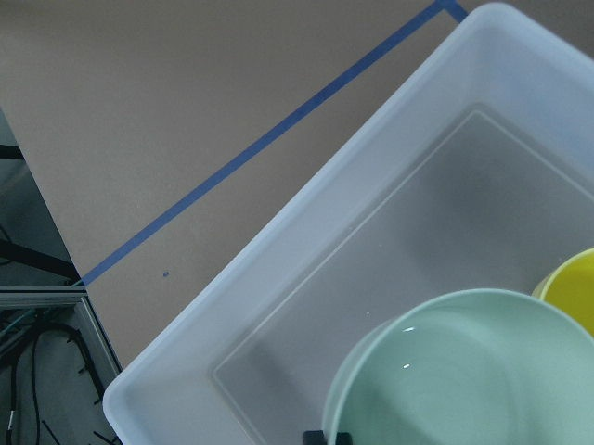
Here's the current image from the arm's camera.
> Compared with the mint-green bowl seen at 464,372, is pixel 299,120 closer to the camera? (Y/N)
N
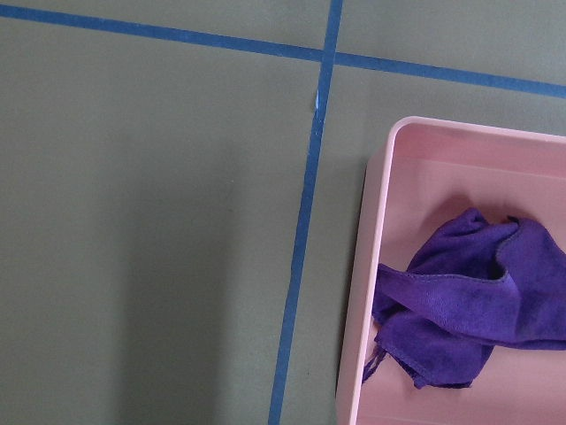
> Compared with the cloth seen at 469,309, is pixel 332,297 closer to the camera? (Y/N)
N
